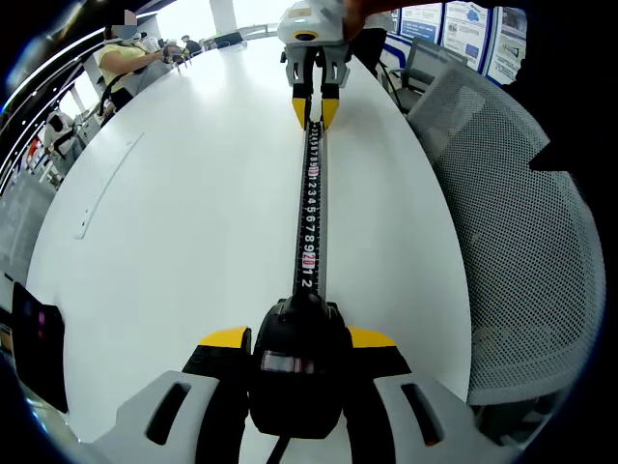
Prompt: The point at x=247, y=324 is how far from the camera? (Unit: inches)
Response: 6.5 in

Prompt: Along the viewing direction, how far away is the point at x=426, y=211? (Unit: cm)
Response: 20.8 cm

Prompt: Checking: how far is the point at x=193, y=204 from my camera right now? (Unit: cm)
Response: 22.5 cm

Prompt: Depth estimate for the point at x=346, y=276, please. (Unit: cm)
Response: 18.1 cm

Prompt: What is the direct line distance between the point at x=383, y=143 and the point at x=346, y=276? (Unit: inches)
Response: 8.1 in

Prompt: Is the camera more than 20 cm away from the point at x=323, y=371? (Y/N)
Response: N

